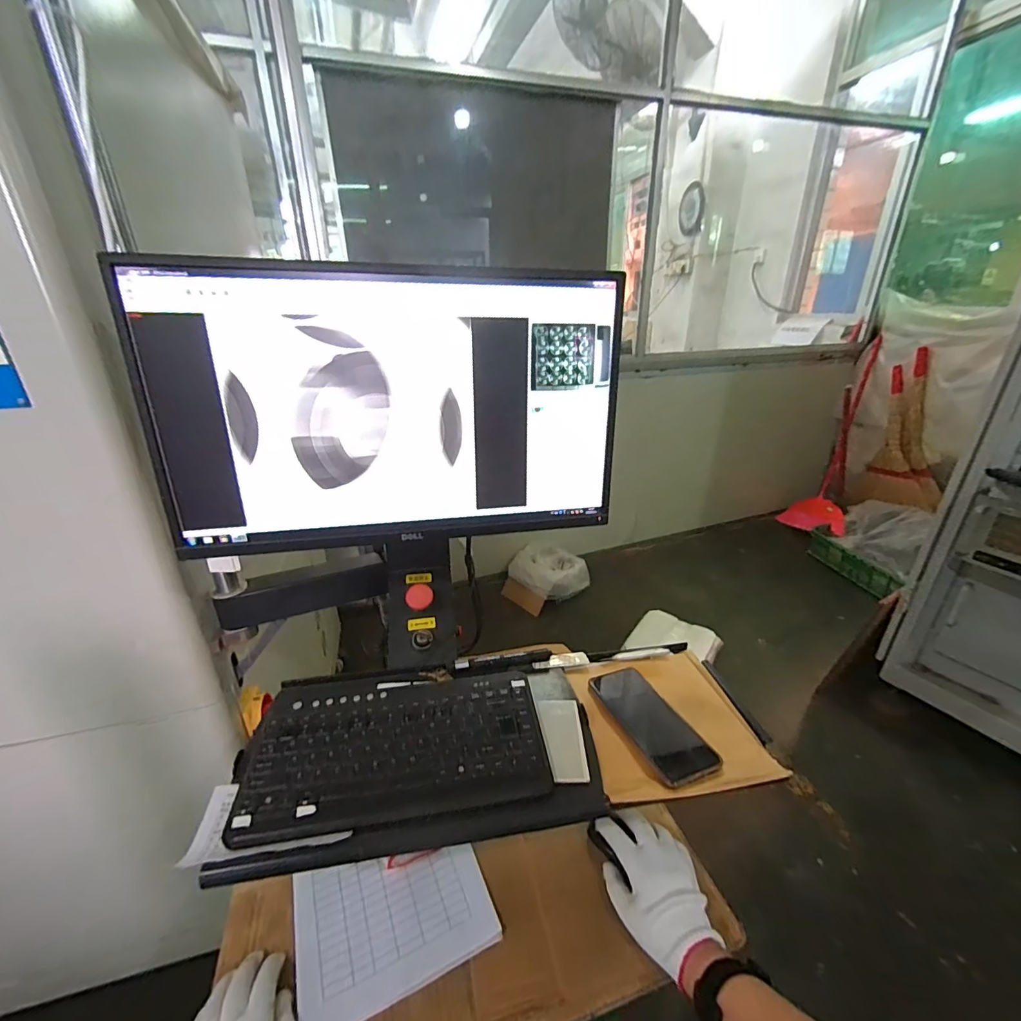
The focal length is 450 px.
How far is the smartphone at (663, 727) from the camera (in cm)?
55.8
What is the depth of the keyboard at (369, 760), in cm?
52.6
